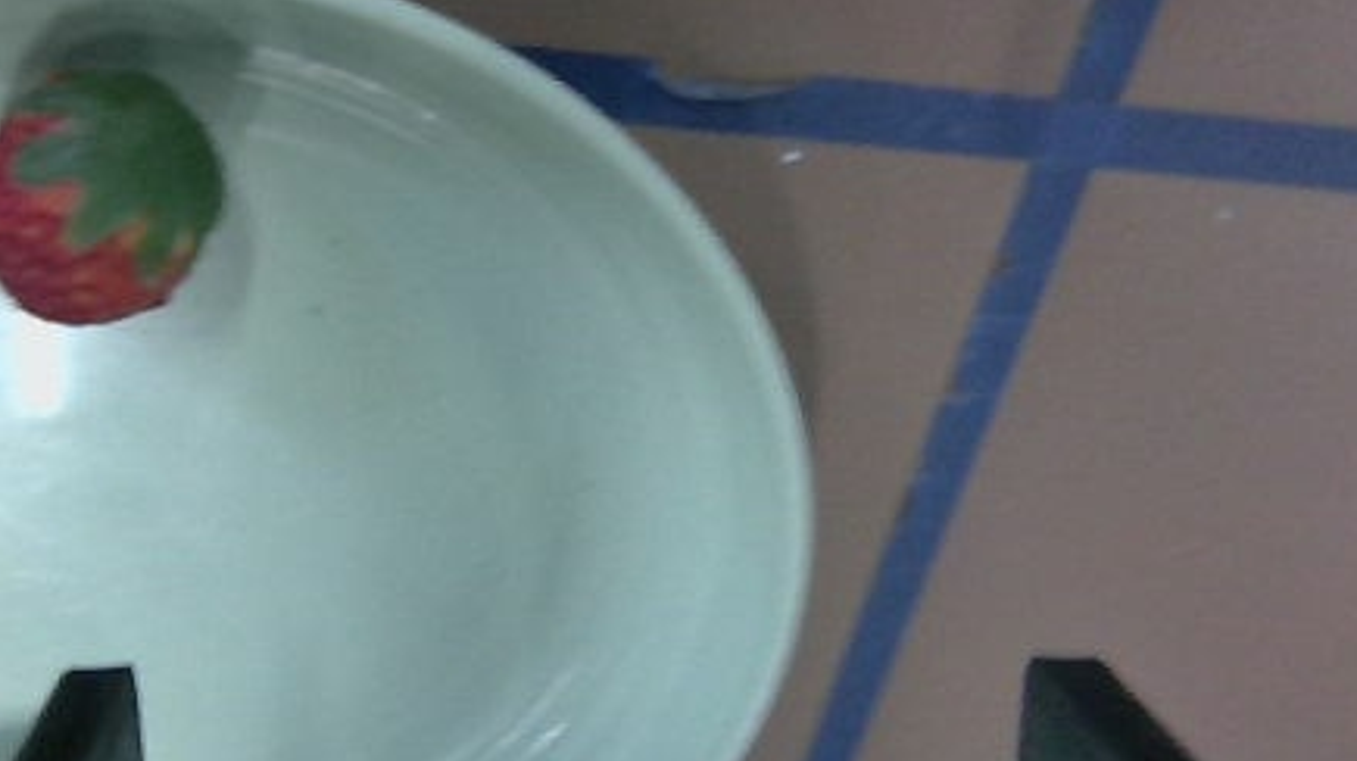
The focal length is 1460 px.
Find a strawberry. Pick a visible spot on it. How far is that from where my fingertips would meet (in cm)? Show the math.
Where the fingertips would meet: at (576, 692), depth ~ 15.9 cm
Strawberry: at (88, 204), depth ~ 17.7 cm
Forward = object depth - fingertip depth = 17.7 - 15.9 = 1.8 cm
Right of the fingertips ~ -5.8 cm
Down from the fingertips ~ -5.5 cm
Distance = sqrt(forward**2 + right**2 + down**2) = sqrt(1.8**2 + (-5.8)**2 + (-5.5)**2) = 8.2 cm
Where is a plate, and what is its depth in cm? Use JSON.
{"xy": [428, 506], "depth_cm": 23.1}
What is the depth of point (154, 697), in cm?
24.5
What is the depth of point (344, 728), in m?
0.253
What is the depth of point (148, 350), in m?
0.212
